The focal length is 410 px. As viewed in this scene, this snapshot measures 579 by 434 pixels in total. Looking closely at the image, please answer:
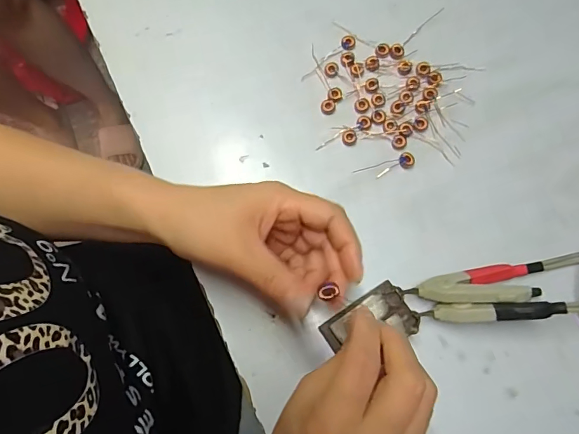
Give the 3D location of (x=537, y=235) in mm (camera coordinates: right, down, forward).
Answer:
(199, 15, 329)

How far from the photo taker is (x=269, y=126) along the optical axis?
0.364 metres

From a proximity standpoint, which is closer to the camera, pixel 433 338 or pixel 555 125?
pixel 433 338

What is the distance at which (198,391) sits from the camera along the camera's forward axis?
1.260 feet

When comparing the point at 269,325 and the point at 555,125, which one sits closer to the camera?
the point at 269,325

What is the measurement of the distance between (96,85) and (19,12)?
29.0 centimetres

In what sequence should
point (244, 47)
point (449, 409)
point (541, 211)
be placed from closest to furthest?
point (449, 409) → point (541, 211) → point (244, 47)

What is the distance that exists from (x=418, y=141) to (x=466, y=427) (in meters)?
0.226

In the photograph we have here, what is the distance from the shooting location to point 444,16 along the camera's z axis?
1.266 feet

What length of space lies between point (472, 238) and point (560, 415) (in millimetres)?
141

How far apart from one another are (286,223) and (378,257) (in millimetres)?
111

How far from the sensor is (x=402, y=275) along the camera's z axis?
12.95 inches

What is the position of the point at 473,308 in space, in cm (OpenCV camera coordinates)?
(13.2, 6.6, 29.5)

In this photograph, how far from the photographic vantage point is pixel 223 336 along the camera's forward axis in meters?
0.315

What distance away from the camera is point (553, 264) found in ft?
1.059

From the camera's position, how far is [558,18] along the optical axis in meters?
0.382

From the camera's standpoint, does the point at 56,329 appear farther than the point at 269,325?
No

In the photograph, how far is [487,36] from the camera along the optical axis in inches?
15.16

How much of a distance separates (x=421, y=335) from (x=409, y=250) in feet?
0.220

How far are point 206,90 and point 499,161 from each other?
0.267m

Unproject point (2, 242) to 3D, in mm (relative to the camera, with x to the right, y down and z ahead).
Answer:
(-153, 14, 218)

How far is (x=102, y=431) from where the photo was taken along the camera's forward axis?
203 millimetres

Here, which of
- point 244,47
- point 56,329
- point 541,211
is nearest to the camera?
point 56,329
